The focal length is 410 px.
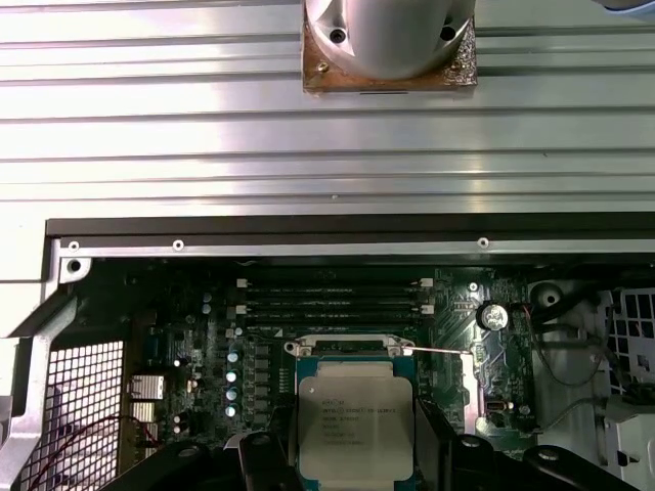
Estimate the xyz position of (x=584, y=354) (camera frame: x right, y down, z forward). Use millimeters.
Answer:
(209, 85, 327)

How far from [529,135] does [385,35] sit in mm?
157

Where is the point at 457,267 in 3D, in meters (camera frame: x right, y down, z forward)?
(0.105, 0.014, 0.326)

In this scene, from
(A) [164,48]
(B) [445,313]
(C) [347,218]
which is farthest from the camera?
(A) [164,48]

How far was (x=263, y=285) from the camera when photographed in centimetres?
32.7

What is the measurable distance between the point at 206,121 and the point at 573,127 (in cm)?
33.2

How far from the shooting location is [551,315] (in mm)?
329

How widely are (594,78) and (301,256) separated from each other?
1.144 ft

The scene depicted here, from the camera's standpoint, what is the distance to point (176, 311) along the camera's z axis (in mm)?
329

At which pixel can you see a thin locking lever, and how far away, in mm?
(442,351), 316 mm

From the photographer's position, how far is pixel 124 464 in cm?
28.5

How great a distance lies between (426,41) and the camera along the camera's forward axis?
32.0cm

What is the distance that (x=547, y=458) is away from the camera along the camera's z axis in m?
0.099

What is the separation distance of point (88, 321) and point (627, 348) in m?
0.362

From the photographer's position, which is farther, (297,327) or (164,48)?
(164,48)

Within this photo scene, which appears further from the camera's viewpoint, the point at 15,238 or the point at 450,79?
the point at 450,79

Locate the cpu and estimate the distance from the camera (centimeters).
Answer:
(355, 419), 14.3 centimeters

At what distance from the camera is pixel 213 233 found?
0.184 m

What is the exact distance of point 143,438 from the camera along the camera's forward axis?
30.1cm
